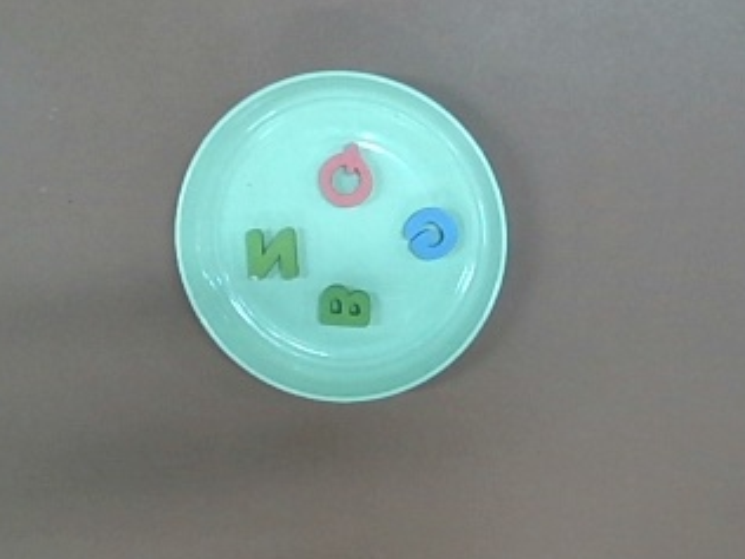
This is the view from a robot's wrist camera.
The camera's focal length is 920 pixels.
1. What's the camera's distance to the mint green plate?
It's 56.1 cm away.
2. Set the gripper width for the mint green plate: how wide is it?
19.7 cm
